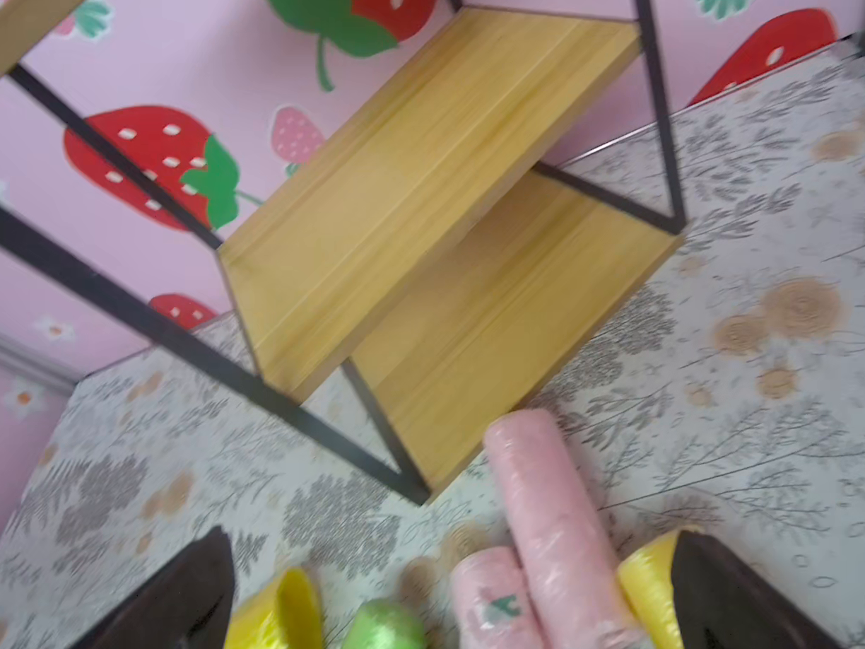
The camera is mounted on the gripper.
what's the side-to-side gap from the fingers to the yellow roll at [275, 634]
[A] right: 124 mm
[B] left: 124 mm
[B] left: 124 mm
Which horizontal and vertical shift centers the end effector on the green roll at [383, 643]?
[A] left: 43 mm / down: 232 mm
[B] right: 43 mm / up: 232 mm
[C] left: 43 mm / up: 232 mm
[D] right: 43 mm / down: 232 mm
[A] left: 43 mm / down: 232 mm
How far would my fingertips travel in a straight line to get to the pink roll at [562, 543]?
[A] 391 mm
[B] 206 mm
[B] 206 mm
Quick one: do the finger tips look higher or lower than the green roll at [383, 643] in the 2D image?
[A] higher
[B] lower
[A] higher
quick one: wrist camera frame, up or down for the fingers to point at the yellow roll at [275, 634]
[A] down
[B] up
[A] down
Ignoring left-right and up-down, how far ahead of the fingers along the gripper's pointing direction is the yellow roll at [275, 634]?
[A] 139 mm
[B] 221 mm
[A] 139 mm
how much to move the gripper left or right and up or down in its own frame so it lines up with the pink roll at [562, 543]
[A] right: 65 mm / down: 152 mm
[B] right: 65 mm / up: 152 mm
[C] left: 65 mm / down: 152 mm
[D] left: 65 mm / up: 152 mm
[A] right: 65 mm / down: 152 mm
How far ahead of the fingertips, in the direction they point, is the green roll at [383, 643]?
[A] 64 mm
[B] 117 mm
[B] 117 mm
